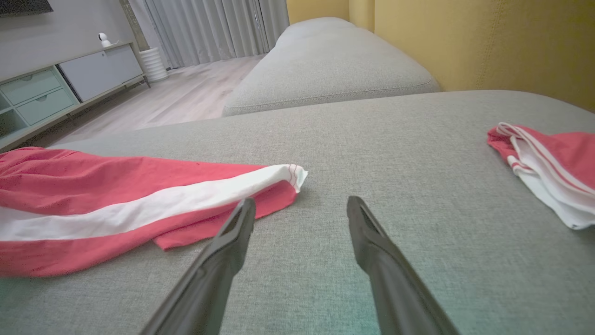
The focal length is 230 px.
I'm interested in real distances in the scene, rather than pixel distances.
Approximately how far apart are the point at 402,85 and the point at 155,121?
1.727 m

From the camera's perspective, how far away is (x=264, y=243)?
0.165 metres

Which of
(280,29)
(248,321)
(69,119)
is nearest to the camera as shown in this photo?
(248,321)

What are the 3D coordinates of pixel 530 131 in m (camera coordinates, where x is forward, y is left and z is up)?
(0.190, -0.201, 0.048)

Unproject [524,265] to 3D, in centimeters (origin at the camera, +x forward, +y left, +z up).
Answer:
(13.0, -13.4, -4.7)

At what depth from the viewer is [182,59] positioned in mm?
3422

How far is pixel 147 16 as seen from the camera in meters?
3.030

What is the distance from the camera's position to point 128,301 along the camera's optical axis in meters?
0.149

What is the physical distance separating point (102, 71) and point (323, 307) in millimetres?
2888

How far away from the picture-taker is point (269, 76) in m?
0.641

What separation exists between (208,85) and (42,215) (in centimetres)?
238.5

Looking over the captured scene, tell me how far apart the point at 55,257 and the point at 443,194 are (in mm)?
308

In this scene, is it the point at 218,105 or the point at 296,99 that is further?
the point at 218,105

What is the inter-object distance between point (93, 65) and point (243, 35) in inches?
76.00

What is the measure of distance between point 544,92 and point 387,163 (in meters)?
0.508

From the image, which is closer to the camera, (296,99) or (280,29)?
(296,99)

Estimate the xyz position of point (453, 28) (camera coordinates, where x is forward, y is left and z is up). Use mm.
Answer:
(498, -349, 355)

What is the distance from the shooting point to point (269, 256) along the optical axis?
15.7 centimetres

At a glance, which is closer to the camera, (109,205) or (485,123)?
(109,205)

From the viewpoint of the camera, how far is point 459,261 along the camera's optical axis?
13.7cm

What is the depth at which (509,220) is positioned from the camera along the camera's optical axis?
0.499 ft

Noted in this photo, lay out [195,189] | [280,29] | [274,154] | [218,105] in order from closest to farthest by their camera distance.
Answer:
[195,189], [274,154], [218,105], [280,29]

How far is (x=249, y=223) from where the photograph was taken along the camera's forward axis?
0.097 m
